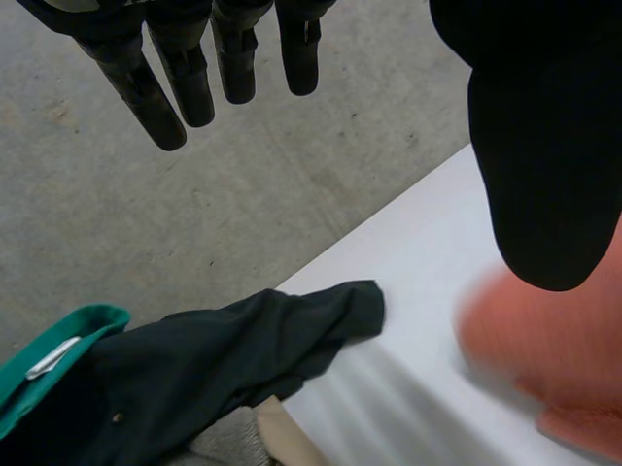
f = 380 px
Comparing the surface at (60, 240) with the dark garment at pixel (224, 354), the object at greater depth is the surface at (60, 240).
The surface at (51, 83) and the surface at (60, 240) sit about 22 cm from each other.
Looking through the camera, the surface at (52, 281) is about 57 cm away.
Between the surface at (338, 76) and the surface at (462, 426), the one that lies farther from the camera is the surface at (338, 76).
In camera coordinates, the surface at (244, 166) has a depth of 62 cm.
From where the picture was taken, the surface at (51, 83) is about 53 cm away.
